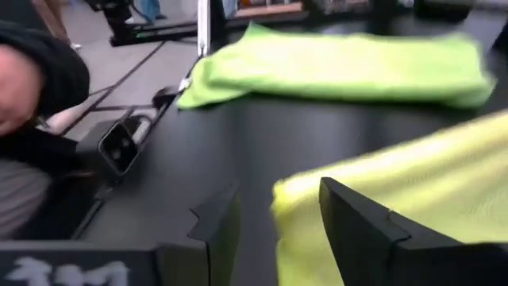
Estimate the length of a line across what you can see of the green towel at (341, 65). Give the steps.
True span ≈ 37.8 cm
Opposite edges: (194, 66), (481, 65)
Span in the image = √((481 − 194)² + (66 − 65)²) = 287 px
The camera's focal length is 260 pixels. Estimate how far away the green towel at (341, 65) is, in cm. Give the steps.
Depth = focal length × true span ÷ span in the image = 260 × 37.8 ÷ 287 = 34.2 cm
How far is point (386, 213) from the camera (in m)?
0.072
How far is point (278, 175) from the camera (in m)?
0.240
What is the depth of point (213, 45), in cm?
53.5
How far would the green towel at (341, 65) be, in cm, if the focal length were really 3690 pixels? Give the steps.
Depth = focal length × true span ÷ span in the image = 3690 × 37.8 ÷ 287 = 486.0 cm
